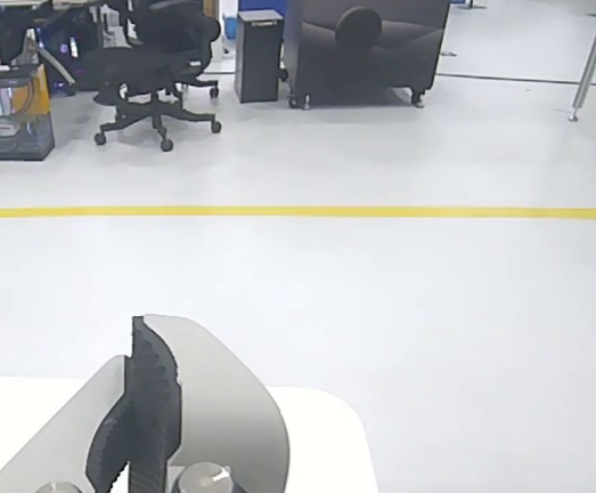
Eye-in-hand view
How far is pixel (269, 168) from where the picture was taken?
267.8 cm
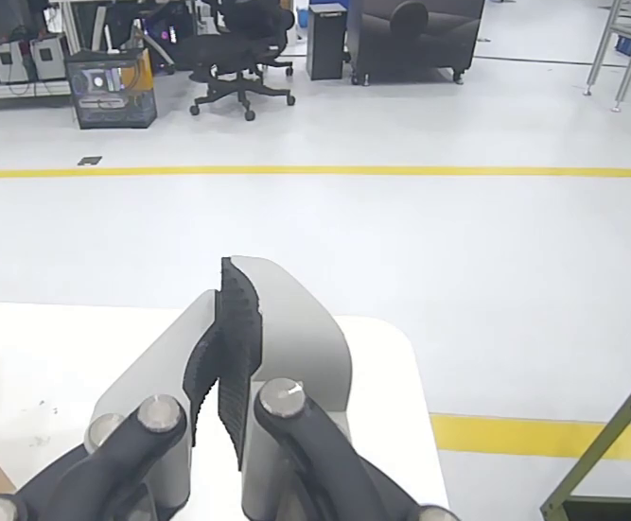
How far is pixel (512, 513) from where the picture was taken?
102.5 cm
